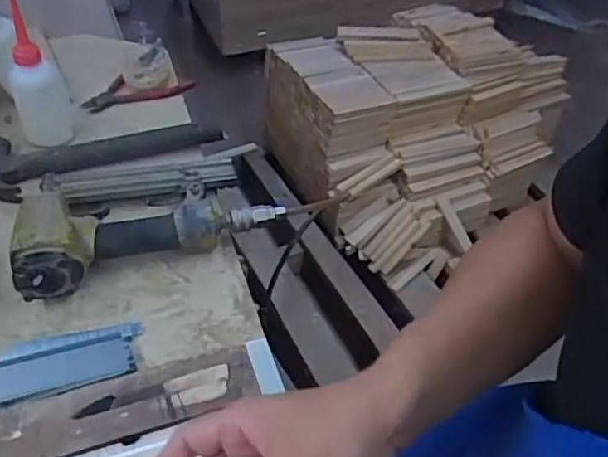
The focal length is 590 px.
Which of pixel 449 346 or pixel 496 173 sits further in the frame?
pixel 496 173

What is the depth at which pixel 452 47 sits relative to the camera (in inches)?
55.71

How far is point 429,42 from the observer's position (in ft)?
4.767

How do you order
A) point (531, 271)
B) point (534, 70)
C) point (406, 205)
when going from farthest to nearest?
1. point (534, 70)
2. point (406, 205)
3. point (531, 271)

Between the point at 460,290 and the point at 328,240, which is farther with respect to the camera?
the point at 328,240

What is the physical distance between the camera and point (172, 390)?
1.572ft

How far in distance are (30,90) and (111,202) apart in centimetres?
16.8

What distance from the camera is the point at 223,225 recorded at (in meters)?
0.599

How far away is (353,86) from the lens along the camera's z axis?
1355 mm

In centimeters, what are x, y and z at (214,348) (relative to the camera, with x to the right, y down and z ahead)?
(-8.2, 11.0, 53.0)

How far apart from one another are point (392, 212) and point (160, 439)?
3.262 feet

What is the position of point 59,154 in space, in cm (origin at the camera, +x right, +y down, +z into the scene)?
(-27.8, -8.4, 65.6)

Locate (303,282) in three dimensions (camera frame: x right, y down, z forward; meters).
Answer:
(-0.003, 0.125, 1.357)

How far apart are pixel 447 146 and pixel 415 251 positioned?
27.2 centimetres

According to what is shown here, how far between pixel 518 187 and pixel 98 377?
4.022 feet

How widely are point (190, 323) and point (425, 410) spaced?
26.0cm

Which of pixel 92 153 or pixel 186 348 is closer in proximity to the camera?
pixel 186 348

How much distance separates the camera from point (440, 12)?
1.560 meters

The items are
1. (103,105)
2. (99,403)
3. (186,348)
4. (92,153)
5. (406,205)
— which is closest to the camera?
(99,403)

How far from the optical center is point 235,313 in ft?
1.843

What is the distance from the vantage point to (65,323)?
0.540 m

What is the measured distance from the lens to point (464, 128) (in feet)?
4.787

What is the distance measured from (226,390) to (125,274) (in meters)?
0.175
